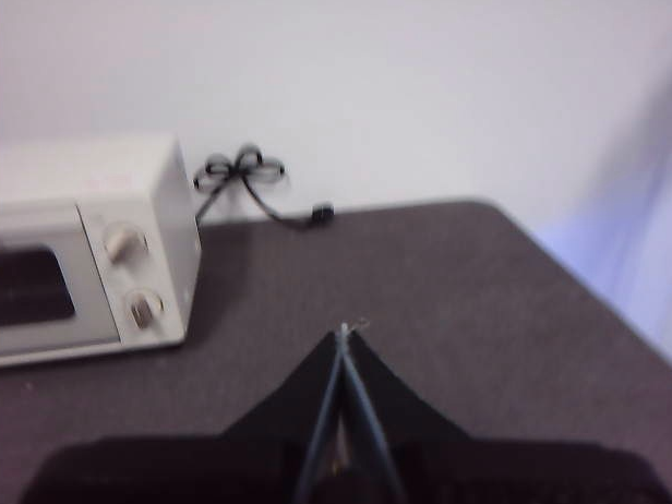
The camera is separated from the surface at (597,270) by 1.08 m.
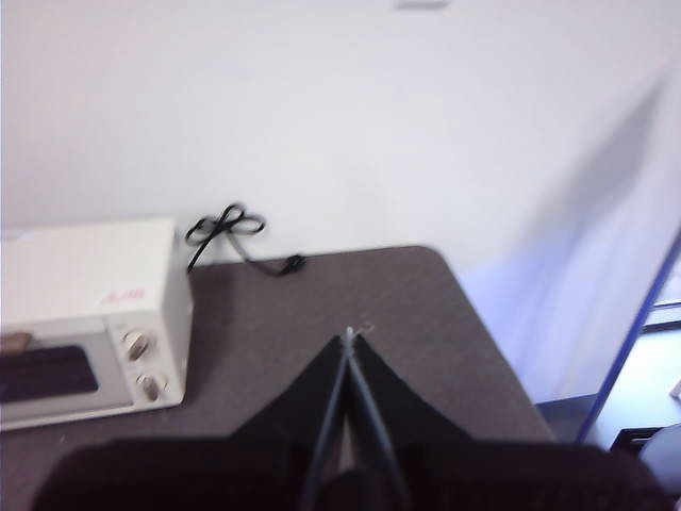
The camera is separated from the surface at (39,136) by 0.78 m.
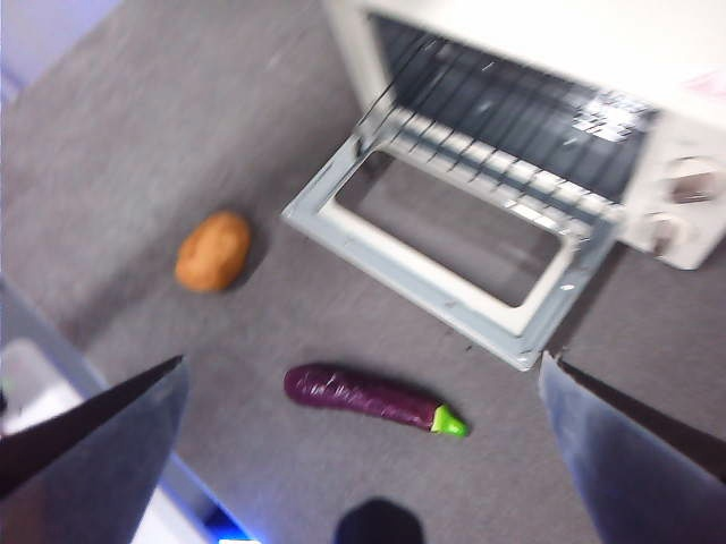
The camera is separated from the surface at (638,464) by 0.09 m.
